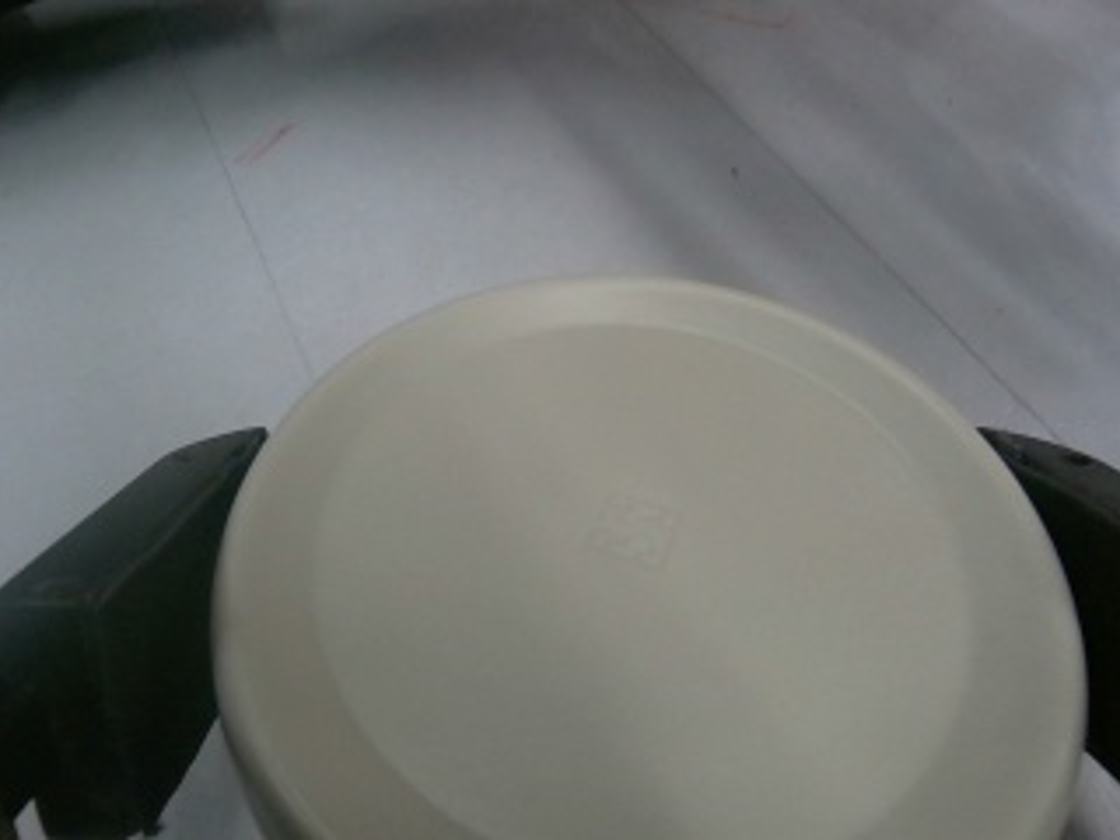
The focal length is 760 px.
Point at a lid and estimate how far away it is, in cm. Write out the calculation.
Pixel: (642, 589)
Endpoints: (222, 560), (1055, 560)
Size in the image = 1055 - 222 = 833 px
Physical size ≈ 7.5 cm
Depth = focal length * physical size / size in the image = 760 * 7.5 / 833 = 6.8 cm
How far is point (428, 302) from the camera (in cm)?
12.7
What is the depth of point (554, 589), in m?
0.07
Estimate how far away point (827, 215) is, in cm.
13.1
